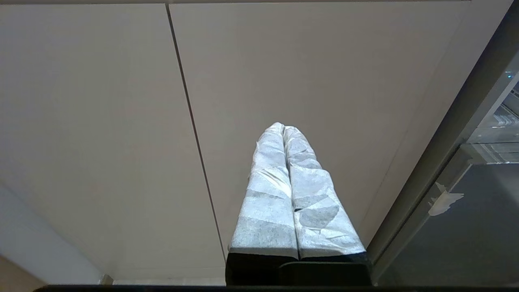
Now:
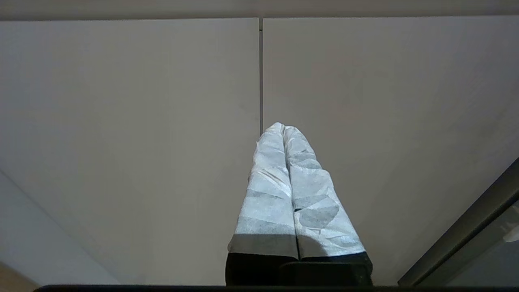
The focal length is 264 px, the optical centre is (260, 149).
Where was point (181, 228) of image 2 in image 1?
[138, 207]
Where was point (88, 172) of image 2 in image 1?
[41, 150]
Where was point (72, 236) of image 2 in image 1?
[37, 216]
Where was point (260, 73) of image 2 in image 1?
[178, 54]
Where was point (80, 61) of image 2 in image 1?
[14, 42]
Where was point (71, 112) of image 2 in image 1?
[15, 92]
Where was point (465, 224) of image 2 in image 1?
[403, 203]
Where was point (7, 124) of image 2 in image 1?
out of view
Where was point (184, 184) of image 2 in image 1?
[131, 162]
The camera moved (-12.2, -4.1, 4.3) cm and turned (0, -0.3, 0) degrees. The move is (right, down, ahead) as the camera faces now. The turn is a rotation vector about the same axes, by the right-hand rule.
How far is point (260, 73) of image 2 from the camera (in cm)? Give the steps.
Same point in image 1: (178, 54)
Lens distortion: small
With the camera's turn undone = (178, 54) rotated by (0, 0.3, 0) degrees = (180, 54)
Disparity in x = 180 - 260 = -80 px
Pixels from centre = 180 - 260 = -80 px
Depth = (focal length * move right - pixels from centre * move ahead) / disparity = (264 * (-12.2) - (-80) * 4.3) / (-80) = (-3220.8 - (-344)) / (-80) = -2876.8 / (-80) = 36.0 cm
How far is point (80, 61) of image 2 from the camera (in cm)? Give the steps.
Same point in image 1: (14, 42)
Lens distortion: small
With the camera's turn undone = (14, 42) rotated by (0, 0.3, 0) degrees = (17, 43)
Disparity in x = 17 - 80 = -63 px
Pixels from centre = 17 - 260 = -243 px
Depth = (focal length * move right - pixels from centre * move ahead) / disparity = (264 * (-12.2) - (-243) * 4.3) / (-63) = (-3220.8 - (-1044.9)) / (-63) = -2175.9 / (-63) = 34.5 cm
